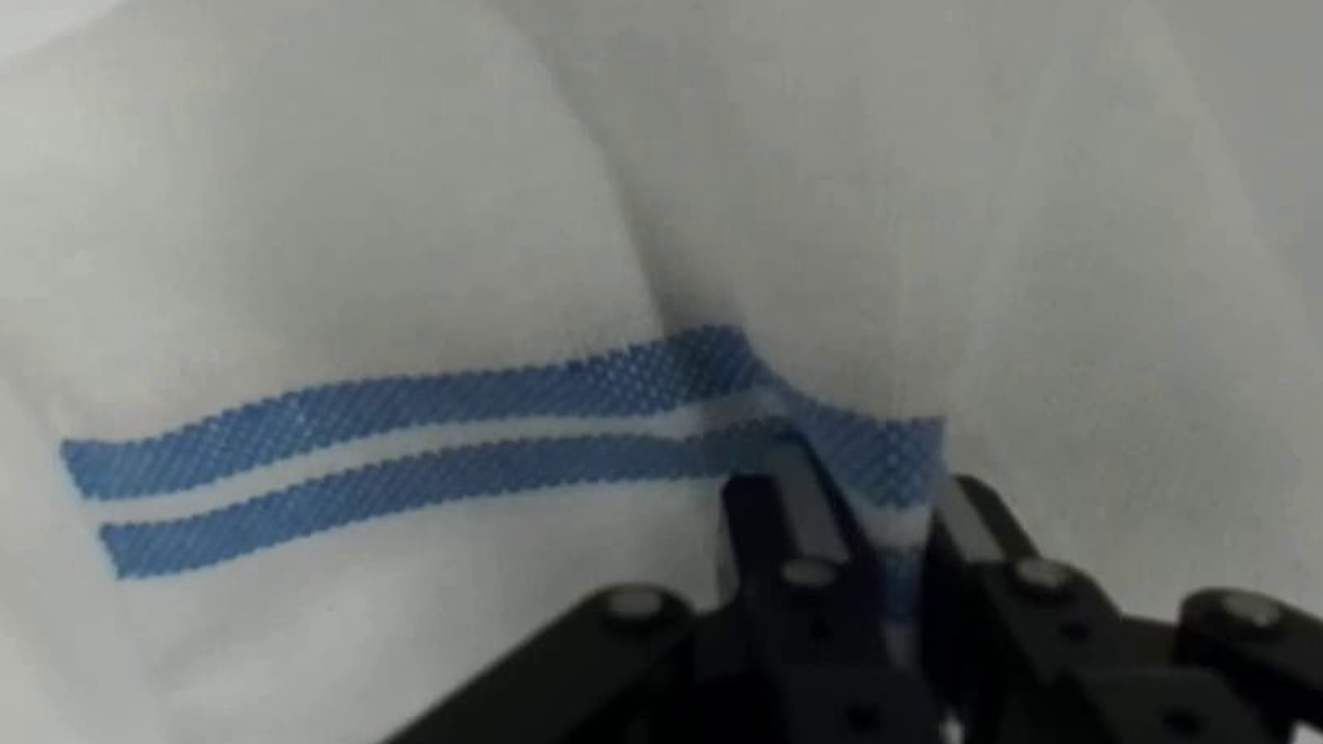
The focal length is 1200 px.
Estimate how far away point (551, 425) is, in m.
0.186
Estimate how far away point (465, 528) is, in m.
0.191
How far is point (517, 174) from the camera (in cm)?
17.6
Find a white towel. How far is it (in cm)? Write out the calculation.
Location: (664, 141)
Opposite edges: (44, 421), (1213, 136)
Apparent size = sqrt((1213 - 44)**2 + (421 - 136)**2) = 1203 px
Actual size ~ 17.9 cm
Depth = focal length * actual size / apparent size = 1200 * 17.9 / 1203 = 17.9 cm
